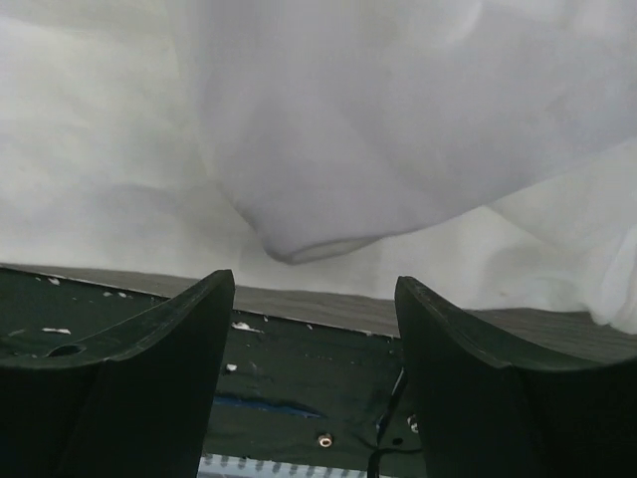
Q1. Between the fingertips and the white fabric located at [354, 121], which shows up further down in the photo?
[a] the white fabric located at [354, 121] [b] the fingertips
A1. b

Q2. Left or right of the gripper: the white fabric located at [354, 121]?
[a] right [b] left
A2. a

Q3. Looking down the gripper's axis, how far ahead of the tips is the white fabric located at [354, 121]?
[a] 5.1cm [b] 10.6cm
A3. a

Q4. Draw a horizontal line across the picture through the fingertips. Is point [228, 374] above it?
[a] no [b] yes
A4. a

